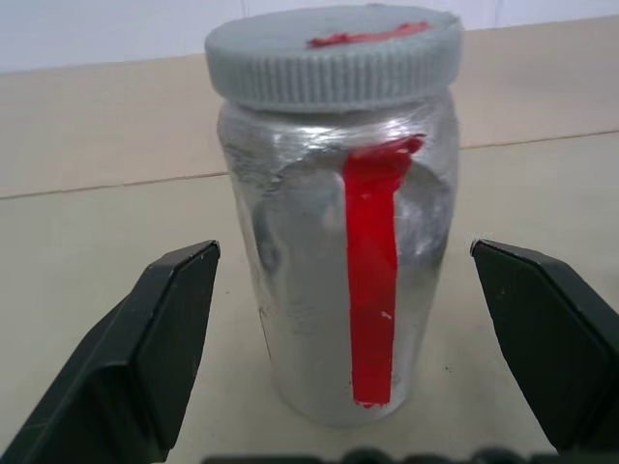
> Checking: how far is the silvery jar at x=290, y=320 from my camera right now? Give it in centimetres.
I'd say 9.7 centimetres.
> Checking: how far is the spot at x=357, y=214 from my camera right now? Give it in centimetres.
I'd say 7.3 centimetres.
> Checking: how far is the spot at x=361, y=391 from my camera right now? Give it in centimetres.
I'd say 10.9 centimetres.
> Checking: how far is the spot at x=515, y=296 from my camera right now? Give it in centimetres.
I'd say 8.2 centimetres.
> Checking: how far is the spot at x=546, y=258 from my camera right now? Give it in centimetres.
I'd say 7.9 centimetres.
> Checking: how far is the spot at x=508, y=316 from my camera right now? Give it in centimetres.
I'd say 8.5 centimetres.
